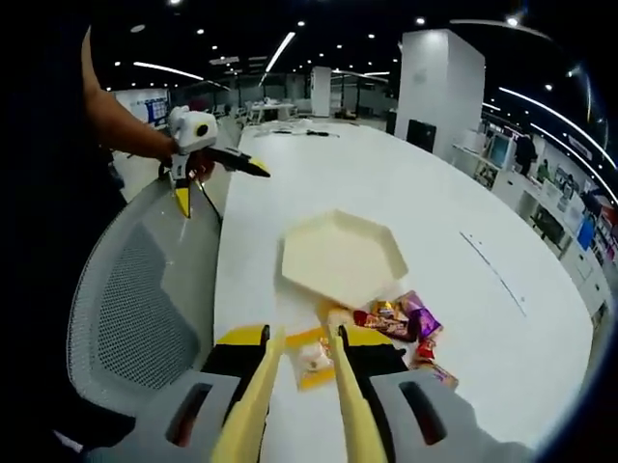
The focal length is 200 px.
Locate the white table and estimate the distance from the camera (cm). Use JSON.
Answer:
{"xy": [406, 183], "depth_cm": 64.1}

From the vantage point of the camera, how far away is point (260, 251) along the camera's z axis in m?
0.369

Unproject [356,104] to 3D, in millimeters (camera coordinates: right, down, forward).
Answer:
(1535, -3922, 4998)

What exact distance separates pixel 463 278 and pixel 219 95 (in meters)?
7.513

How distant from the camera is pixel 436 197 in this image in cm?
58.2

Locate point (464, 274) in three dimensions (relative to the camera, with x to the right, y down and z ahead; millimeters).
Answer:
(330, 78, 321)

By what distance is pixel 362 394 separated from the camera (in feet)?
0.169

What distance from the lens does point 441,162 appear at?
97.1 cm

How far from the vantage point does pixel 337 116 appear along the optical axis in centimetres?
536.1

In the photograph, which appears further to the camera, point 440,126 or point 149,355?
point 440,126

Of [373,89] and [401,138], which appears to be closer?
[401,138]

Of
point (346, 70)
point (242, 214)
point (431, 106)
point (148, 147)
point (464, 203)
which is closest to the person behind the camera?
point (148, 147)

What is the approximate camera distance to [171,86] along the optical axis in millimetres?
4378

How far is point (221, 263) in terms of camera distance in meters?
0.340

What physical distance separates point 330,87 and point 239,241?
20.786 feet

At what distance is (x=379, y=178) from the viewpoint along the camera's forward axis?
65.7 centimetres

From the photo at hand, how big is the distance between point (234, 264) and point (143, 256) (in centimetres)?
16.0

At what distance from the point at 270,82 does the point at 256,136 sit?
5.938m

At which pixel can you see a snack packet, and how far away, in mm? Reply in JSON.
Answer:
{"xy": [314, 359], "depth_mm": 202}
